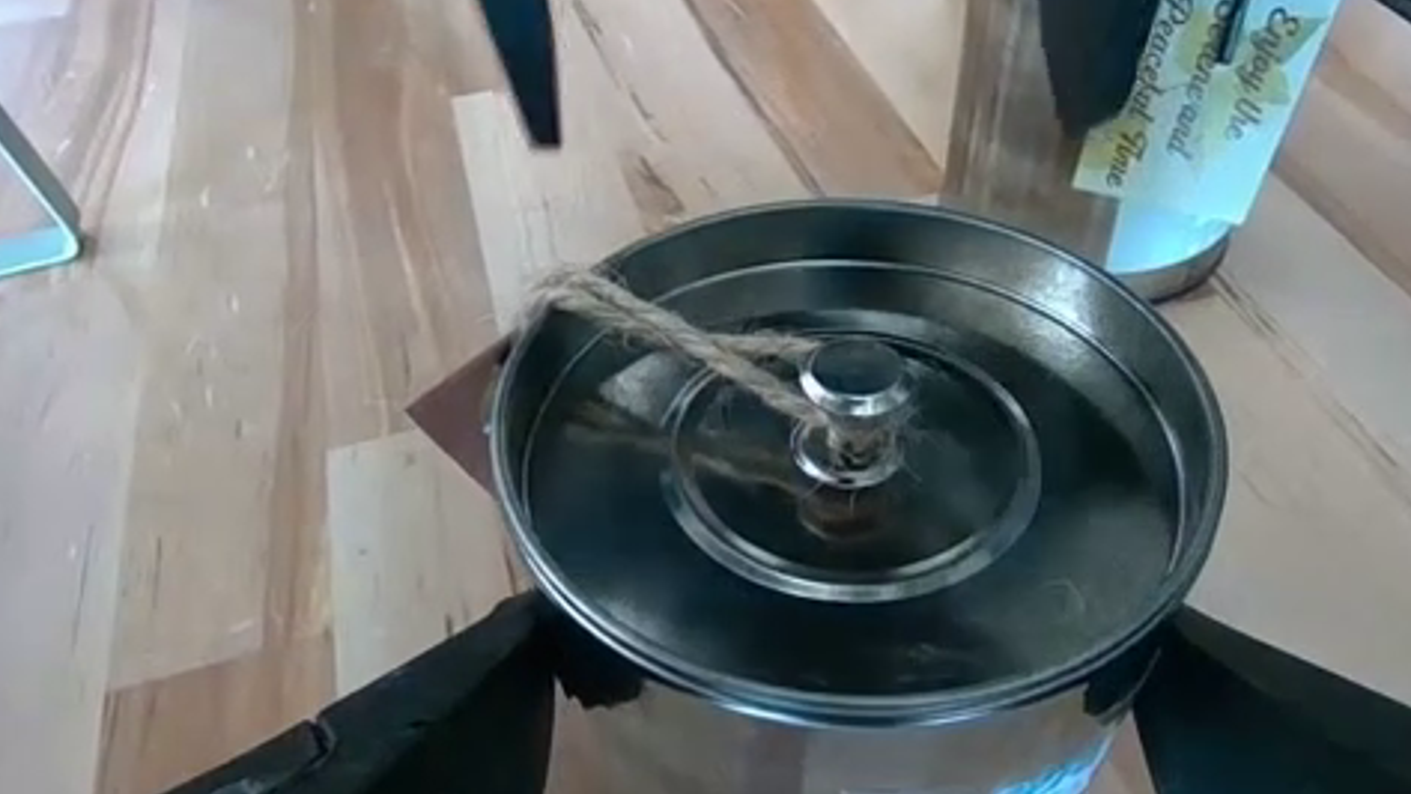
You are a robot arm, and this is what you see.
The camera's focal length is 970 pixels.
Up or down in the image: which way must the lid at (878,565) move to reach the paper tag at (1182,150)?
(A) up
(B) down
=> (A)
Is the lid more than 100 mm wide from edge to edge?
(A) Yes
(B) No
=> (B)
If the lid were pushed to the paper tag, would it move closer to the viewer or farther from the viewer?
(A) closer
(B) farther
=> (B)
For the lid to end up at the paper tag, does it shift right or left?
(A) right
(B) left
=> (A)
